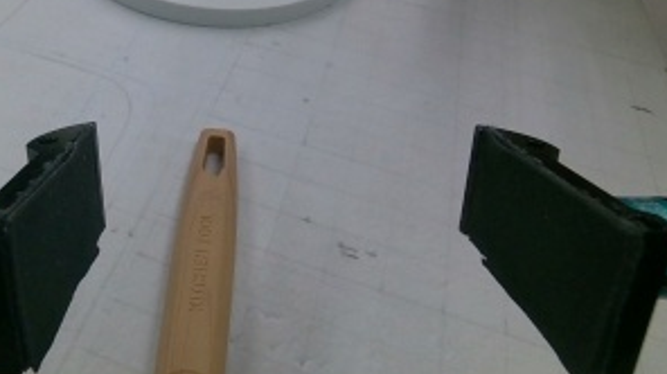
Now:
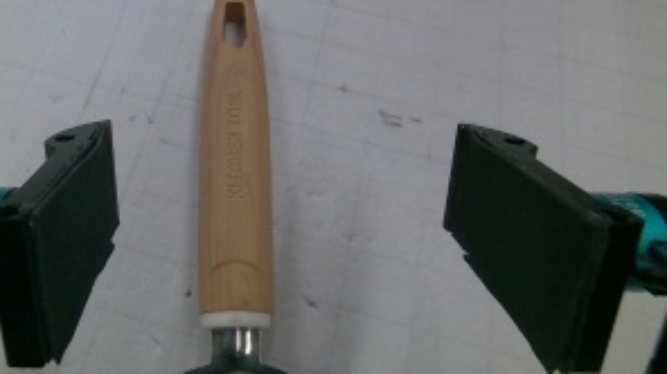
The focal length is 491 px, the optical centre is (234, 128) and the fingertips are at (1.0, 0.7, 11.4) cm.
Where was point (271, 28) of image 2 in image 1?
[247, 161]
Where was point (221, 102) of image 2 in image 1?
[194, 222]
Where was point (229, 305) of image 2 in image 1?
out of view
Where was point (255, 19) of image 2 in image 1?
[234, 152]
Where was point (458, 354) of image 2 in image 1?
out of view
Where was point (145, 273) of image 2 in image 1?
out of view
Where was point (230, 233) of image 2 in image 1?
[187, 343]
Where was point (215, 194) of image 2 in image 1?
[177, 305]
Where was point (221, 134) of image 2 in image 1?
[190, 250]
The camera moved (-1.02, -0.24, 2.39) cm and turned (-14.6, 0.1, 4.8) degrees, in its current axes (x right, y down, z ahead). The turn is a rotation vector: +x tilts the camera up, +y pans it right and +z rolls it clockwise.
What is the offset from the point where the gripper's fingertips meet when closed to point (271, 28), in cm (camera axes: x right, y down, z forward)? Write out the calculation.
Same point in image 1: (247, 161)
Lens distortion: small
Without the rotation = (247, 161) rotated by (14.6, -0.1, -4.8) degrees = (244, 34)
Shift in x = 244 - 271 = -27 px
Pixels from centre = 244 - 234 = 10 px
Depth = (focal length × move right - pixels from centre × move ahead) / shift = (491 × (-1.02) - 10 × 2.39) / (-27) = (-500.82 - 23.9) / (-27) = -524.72 / (-27) = 19.4 cm
Right of the camera = (x - centre x) × depth / focal length = (271 - 234) × 19.4 / 491 = 1.5 cm
Down from the camera = (y - centre y) × depth / focal length = (28 - 128) × 19.4 / 491 = -4.0 cm
Offset = (right, down, depth) - fingertips = (1.5, -4.0, 19.4) - (1.0, 0.7, 11.4) = (0.5, -4.7, 8.0) cm
Would the fingertips close on that exact spot? no
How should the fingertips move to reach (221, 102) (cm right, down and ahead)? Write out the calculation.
Same point in image 1: (194, 222)
Lens distortion: small
Without the rotation = (194, 222) rotated by (14.6, -0.1, -4.8) degrees = (196, 99)
Shift in x = 196 - 221 = -25 px
Pixels from centre = 196 - 234 = -38 px
Depth = (focal length × move right - pixels from centre × move ahead) / shift = (491 × (-1.02) - (-38) × 2.39) / (-25) = (-500.82 - (-90.82)) / (-25) = -410 / (-25) = 16.4 cm
Right of the camera = (x - centre x) × depth / focal length = (221 - 234) × 16.4 / 491 = -0.4 cm
Down from the camera = (y - centre y) × depth / focal length = (102 - 128) × 16.4 / 491 = -0.9 cm
Offset = (right, down, depth) - fingertips = (-0.4, -0.9, 16.4) - (1.0, 0.7, 11.4) = (-1.4, -1.6, 5.0) cm
Would the fingertips close on that exact spot? no
